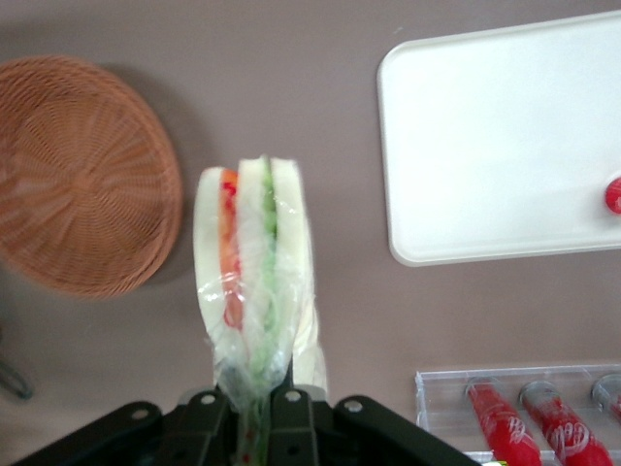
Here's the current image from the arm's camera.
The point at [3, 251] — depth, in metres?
about 0.500 m
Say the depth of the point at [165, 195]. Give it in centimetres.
about 45.2 cm
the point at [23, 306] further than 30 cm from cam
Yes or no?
yes
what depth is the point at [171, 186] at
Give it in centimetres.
about 44.4 cm
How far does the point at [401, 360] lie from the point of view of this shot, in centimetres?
about 54.9 cm
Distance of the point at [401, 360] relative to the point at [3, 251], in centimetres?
about 56.8 cm
